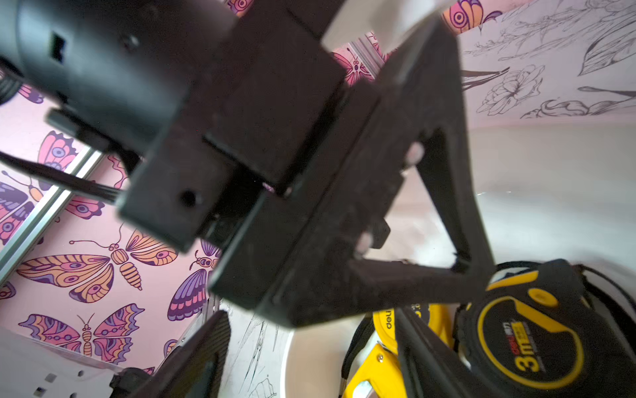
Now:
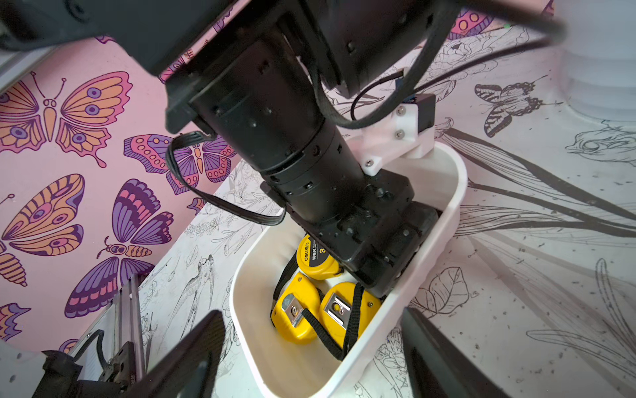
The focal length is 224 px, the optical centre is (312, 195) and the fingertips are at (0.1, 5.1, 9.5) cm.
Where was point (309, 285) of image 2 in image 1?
[394, 368]
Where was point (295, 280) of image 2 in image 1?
[373, 358]
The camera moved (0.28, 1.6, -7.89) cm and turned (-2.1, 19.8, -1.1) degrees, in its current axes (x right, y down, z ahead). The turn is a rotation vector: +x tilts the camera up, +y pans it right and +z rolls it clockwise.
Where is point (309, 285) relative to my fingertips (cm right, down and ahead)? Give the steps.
In image 1: (394, 368)
Lens distortion: small
With the camera's turn undone = (394, 368) rotated by (2.1, -19.8, 1.1) degrees = (309, 347)
Shift in y = 347 − 285 = 62 px
Pixels from centre = 347 − 195 = 152 px
Depth = (focal length × move down − pixels from centre × move ahead) / shift = (224 × 1.6 − 152 × (-7.89)) / 62 = (358.4 − (-1199.28)) / 62 = 1557.68 / 62 = 25.1 cm
Right of the camera ≈ -0.3 cm
Down from the camera ≈ 9.5 cm
Offset = (right, down, depth) − fingertips = (-0.3, 9.5, 25.1) − (0.1, 5.1, 9.5) = (-0.4, 4.4, 15.6) cm
Is that point where the fingertips would close? no
